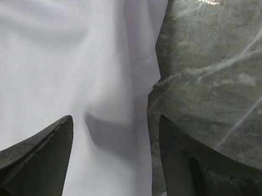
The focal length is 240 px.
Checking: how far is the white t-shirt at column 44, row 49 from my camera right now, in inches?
6.3 in
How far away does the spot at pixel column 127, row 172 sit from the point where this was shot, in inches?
5.9 in
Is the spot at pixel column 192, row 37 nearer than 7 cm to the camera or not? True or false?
False
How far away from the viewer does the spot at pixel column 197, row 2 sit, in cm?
13.2 cm
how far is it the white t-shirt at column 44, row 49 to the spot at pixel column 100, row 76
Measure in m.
0.053 m
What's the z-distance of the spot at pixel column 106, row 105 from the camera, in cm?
13.9 cm
